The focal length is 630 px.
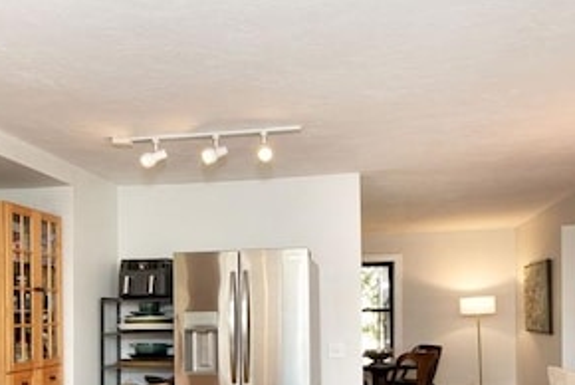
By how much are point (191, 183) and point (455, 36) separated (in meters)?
2.92

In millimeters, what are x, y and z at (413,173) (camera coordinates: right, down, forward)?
(959, -124, 5078)

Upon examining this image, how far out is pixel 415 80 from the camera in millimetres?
3060

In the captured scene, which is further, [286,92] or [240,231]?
[240,231]

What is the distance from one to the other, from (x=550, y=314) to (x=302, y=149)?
3.92 m

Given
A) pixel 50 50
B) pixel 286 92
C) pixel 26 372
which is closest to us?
pixel 50 50

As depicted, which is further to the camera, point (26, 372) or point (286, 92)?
point (26, 372)

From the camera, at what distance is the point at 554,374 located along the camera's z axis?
4371mm

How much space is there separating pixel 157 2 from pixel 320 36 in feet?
2.17

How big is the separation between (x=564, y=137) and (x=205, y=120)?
88.0 inches

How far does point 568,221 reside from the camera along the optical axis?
20.6 feet

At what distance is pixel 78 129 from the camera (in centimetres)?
361

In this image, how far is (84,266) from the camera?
4519 mm

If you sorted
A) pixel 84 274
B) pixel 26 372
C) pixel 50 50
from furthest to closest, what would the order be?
pixel 84 274
pixel 26 372
pixel 50 50

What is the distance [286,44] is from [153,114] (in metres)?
1.05

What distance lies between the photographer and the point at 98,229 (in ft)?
15.8

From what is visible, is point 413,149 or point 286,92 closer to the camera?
point 286,92

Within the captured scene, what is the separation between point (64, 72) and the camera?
2779 millimetres

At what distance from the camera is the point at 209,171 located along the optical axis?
15.6ft

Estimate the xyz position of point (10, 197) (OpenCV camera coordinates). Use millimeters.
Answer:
(-2049, 37, 4527)

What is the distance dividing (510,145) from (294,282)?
1641mm

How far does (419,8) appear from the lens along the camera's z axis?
2.38m

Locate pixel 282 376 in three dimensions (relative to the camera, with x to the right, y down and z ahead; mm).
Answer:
(-37, 1216, 4070)
